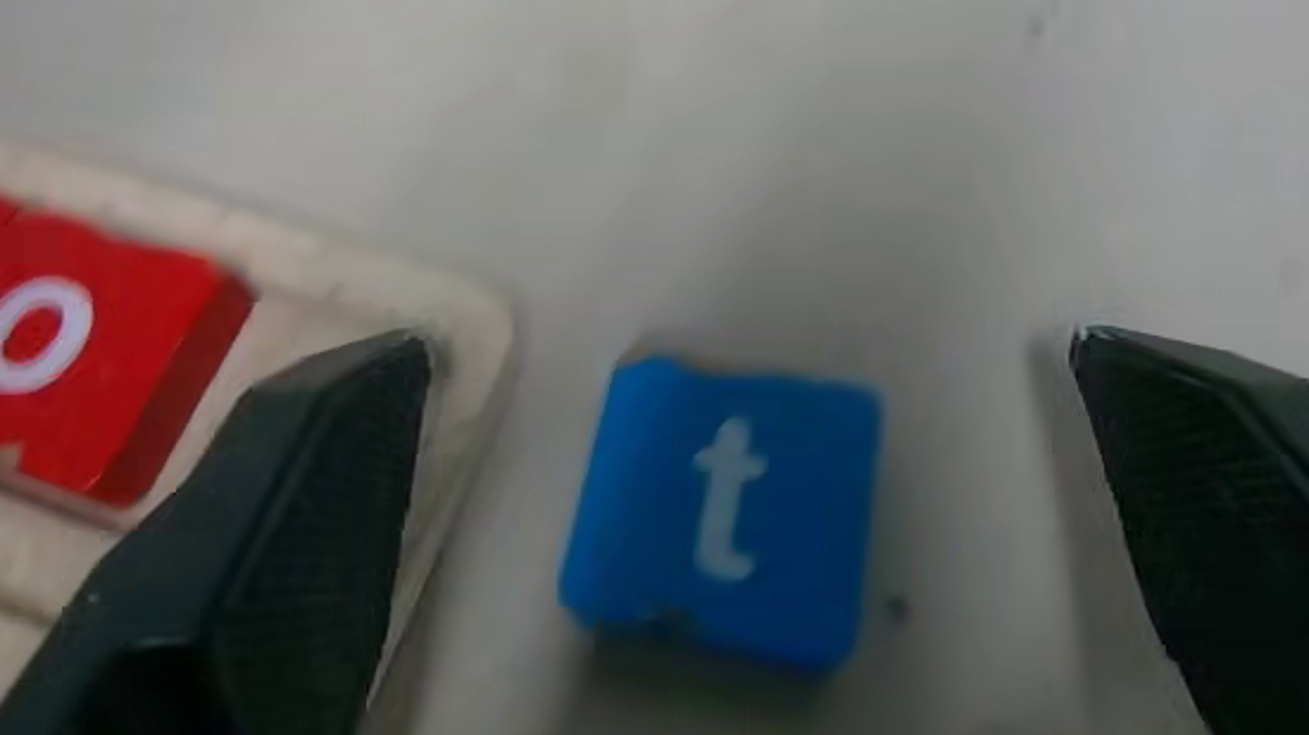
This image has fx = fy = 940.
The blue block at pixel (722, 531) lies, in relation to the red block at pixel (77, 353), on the right side of it in the image.
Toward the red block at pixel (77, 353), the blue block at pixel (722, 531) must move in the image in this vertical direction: up.
